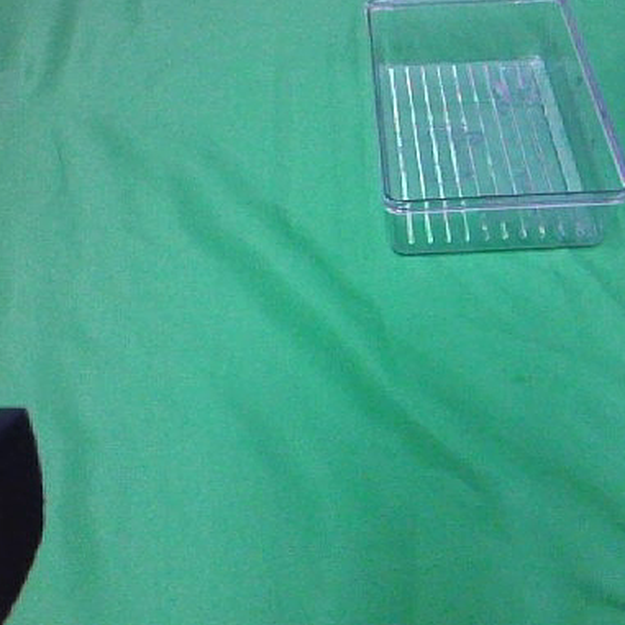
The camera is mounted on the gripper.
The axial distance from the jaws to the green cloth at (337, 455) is 22.2 centimeters.
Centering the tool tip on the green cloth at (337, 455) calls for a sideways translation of 1.0 centimeters to the left.
